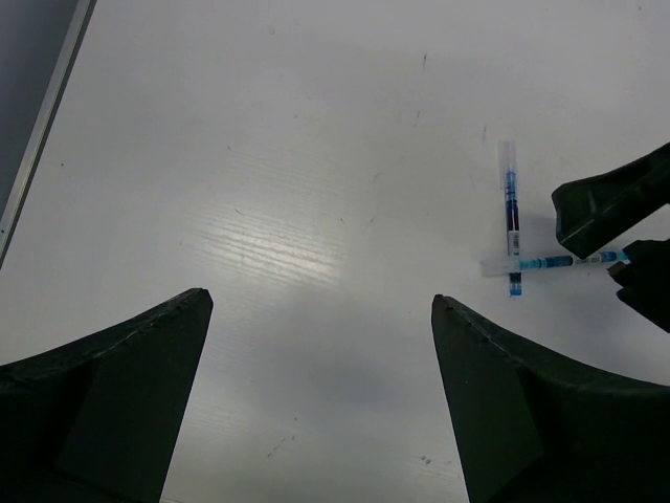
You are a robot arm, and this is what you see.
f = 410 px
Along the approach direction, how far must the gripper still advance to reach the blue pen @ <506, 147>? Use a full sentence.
The axial distance from the jaws to the blue pen @ <506, 147> is 23.7 cm.
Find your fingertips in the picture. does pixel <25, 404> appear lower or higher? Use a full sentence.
In the picture, pixel <25, 404> appears lower than the fingertips.
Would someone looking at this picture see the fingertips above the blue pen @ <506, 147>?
No.
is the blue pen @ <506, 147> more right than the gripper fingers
yes
